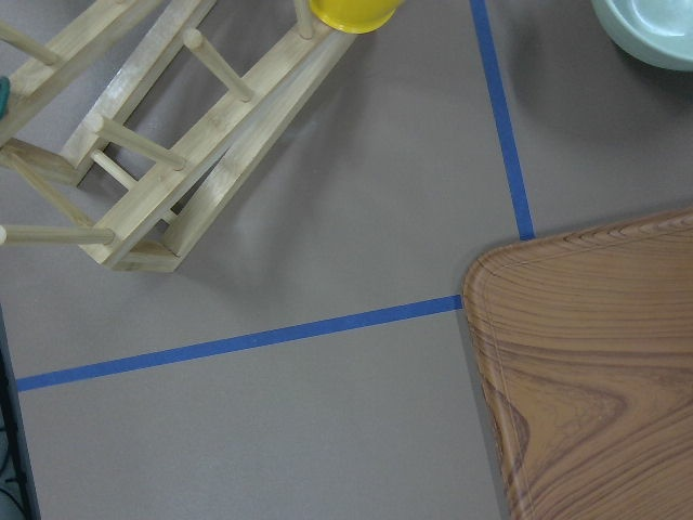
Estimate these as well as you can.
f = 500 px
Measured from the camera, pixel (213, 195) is 35.6cm away.
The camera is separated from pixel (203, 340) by 37.1cm.
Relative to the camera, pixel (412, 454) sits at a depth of 35.1cm.
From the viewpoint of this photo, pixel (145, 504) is 37.3cm away.
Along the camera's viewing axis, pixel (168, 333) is 37.5cm out.
